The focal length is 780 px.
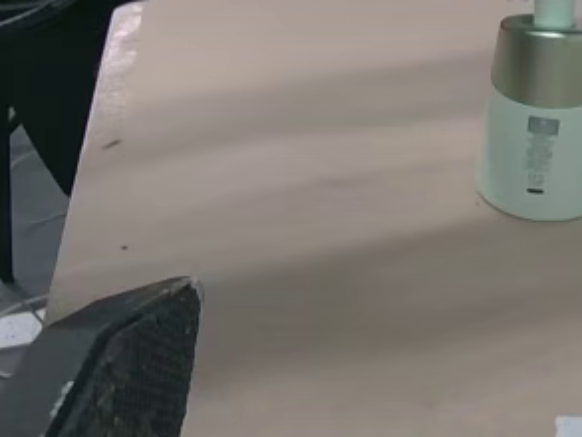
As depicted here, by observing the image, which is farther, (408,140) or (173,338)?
(408,140)

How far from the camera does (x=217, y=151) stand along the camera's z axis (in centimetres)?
50.8

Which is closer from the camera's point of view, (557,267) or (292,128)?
(557,267)

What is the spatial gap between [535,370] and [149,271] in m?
0.205

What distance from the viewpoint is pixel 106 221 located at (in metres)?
0.465

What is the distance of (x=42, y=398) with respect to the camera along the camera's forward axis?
0.233 ft

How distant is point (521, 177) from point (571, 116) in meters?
0.041

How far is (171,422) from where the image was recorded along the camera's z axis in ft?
0.300

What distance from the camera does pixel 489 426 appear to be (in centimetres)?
30.7

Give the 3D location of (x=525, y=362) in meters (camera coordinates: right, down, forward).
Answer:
(0.102, 0.063, 0.329)

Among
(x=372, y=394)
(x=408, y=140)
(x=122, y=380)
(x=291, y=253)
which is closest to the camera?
(x=122, y=380)

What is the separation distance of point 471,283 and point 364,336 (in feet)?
0.201

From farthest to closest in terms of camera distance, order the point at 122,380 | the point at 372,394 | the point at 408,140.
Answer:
the point at 408,140 > the point at 372,394 > the point at 122,380

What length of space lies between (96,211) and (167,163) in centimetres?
5.6

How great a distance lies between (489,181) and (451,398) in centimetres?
13.9

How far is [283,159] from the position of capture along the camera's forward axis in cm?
48.7

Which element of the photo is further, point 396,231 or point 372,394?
point 396,231

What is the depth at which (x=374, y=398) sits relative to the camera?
329mm

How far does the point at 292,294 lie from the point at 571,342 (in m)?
0.135

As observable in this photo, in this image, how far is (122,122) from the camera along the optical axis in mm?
559

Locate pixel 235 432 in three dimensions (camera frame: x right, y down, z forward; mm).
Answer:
(-22, 88, 328)

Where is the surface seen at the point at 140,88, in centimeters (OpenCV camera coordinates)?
(-10.8, -9.5, 59.5)

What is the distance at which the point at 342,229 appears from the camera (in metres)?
0.425
